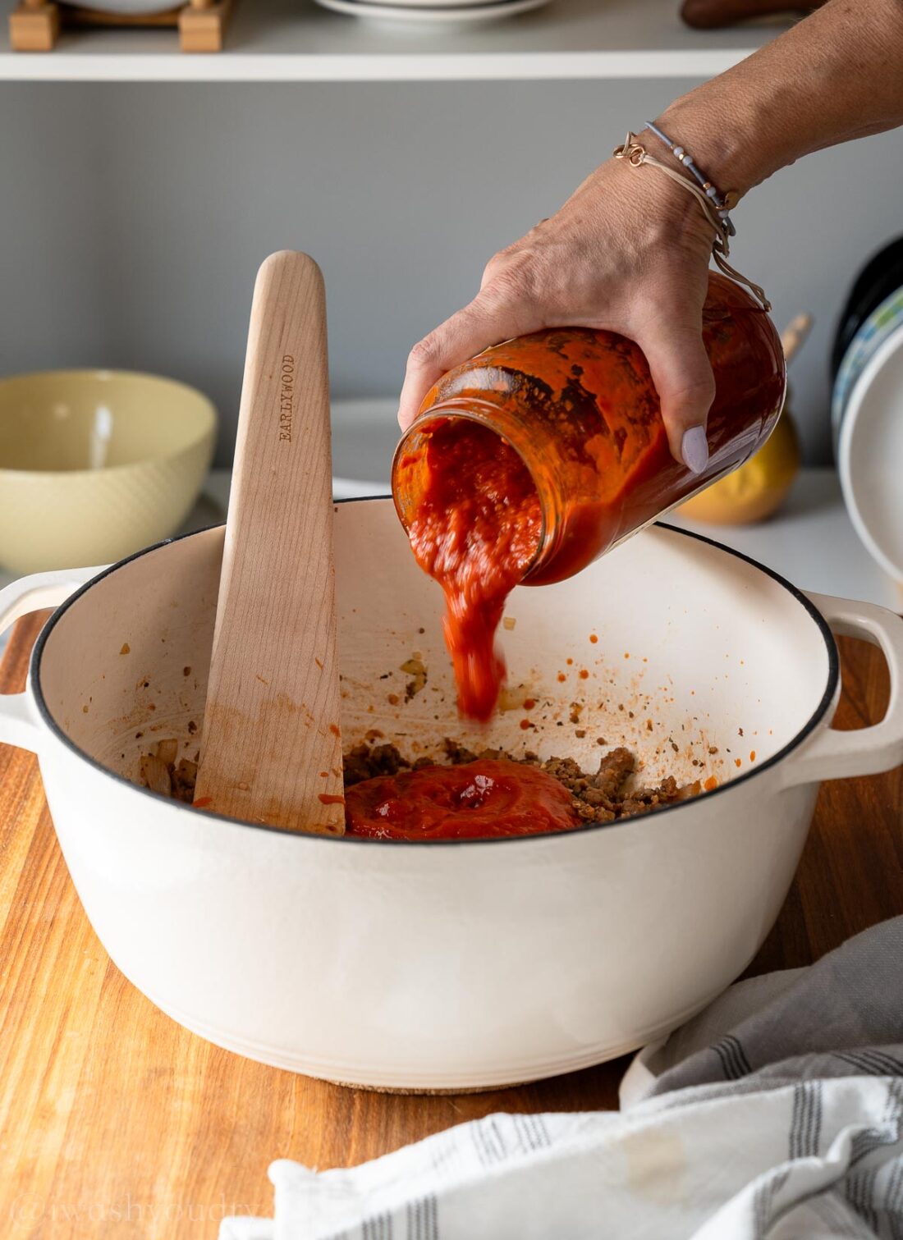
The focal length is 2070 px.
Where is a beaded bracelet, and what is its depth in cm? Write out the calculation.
Position in the image: (708, 210)
Edge pixels: (628, 131), (771, 308)
Apparent span = √((771 - 628)² + (308 - 131)²) = 228 px
True span ≈ 8.0 cm
Depth = focal length · true span / apparent span = 2070 · 8.0 / 228 = 72.6 cm
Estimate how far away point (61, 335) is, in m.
1.312
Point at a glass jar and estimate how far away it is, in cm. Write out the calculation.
Position in the image: (601, 424)
Edge pixels: (392, 484), (783, 376)
Apparent span = √((783 - 392)² + (484 - 376)²) = 406 px
True span ≈ 13.3 cm
Depth = focal length · true span / apparent span = 2070 · 13.3 / 406 = 67.8 cm
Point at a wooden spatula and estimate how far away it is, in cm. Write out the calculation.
Position in the image: (279, 578)
Edge pixels: (269, 821), (289, 256)
Apparent span = √((289 - 269)² + (821 - 256)²) = 565 px
True span ≈ 20.7 cm
Depth = focal length · true span / apparent span = 2070 · 20.7 / 565 = 75.8 cm
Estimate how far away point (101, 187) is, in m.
1.254
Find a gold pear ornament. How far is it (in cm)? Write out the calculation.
Position in the image: (759, 468)
Edge pixels: (730, 524), (811, 322)
Apparent span = √((811 - 730)² + (524 - 322)²) = 218 px
True span ≈ 12.6 cm
Depth = focal length · true span / apparent span = 2070 · 12.6 / 218 = 119.6 cm
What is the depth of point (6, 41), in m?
1.055
